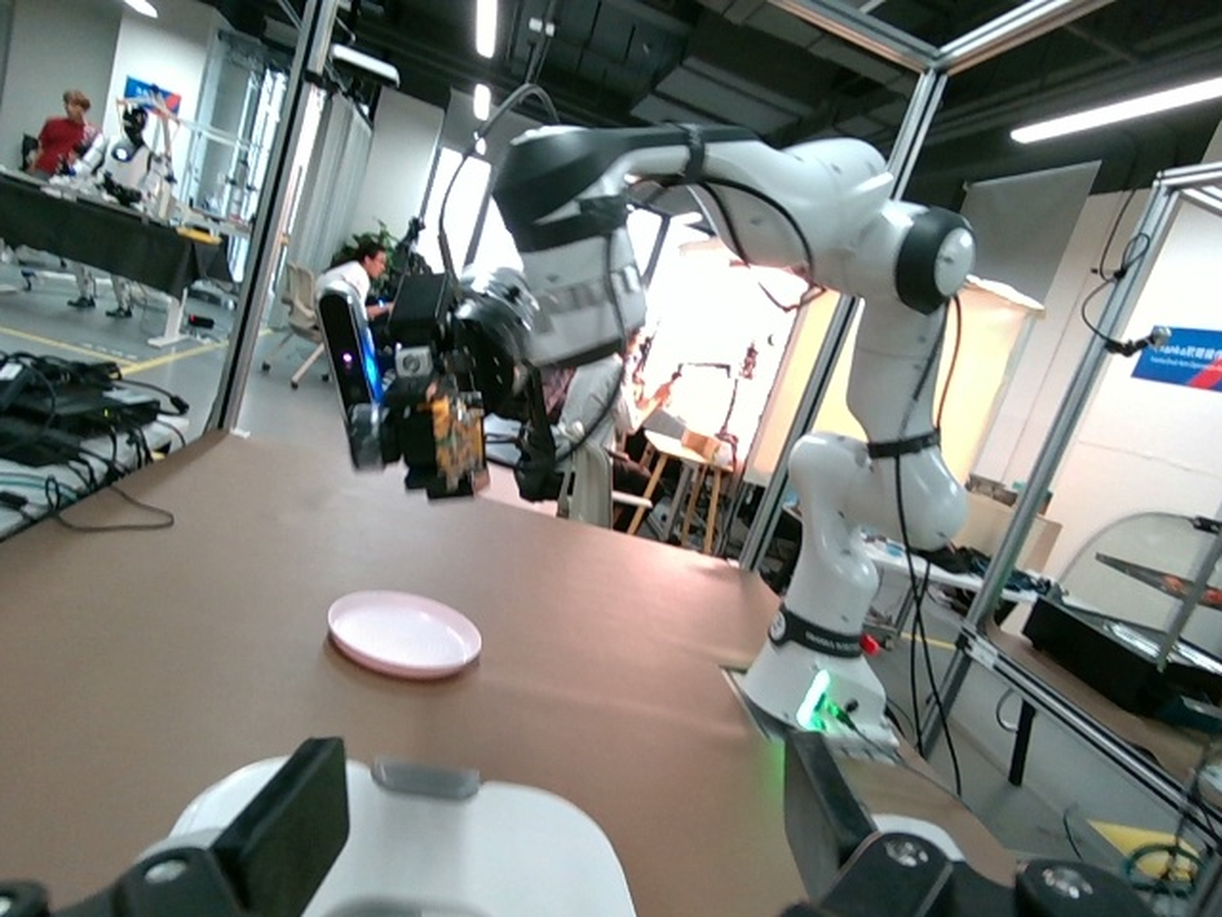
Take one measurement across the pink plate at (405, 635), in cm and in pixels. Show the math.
True size: about 18.0 cm
Opposite edges: (329, 622), (479, 648)
Size in the image = sqrt((479 - 329)^2 + (648 - 622)^2) = 152 px
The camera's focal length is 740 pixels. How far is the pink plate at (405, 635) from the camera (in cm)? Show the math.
Distance = focal length * true size / size in the image = 740 * 18.0 / 152 = 87.6 cm
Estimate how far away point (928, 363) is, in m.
0.795
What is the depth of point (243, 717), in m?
0.685
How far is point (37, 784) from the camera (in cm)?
54.8
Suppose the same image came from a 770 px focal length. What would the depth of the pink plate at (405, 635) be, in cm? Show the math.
Distance = focal length * true size / size in the image = 770 * 18.0 / 152 = 91.2 cm
